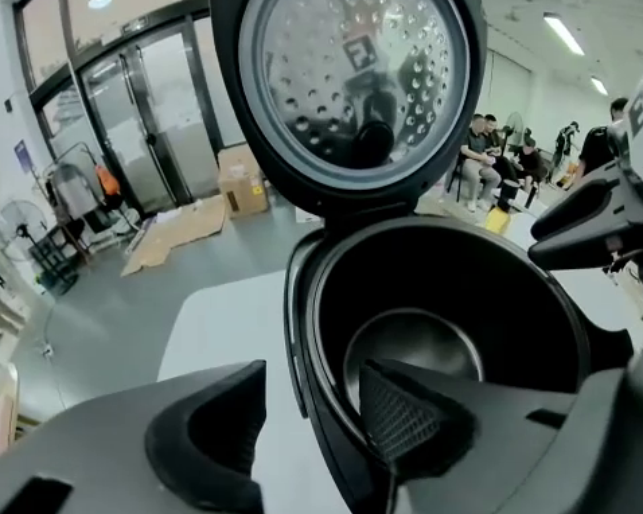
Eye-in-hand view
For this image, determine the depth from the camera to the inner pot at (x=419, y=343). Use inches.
Roughly 9.8 inches
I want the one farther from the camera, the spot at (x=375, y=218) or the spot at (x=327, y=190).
The spot at (x=375, y=218)
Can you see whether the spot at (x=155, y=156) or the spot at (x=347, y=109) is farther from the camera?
The spot at (x=155, y=156)
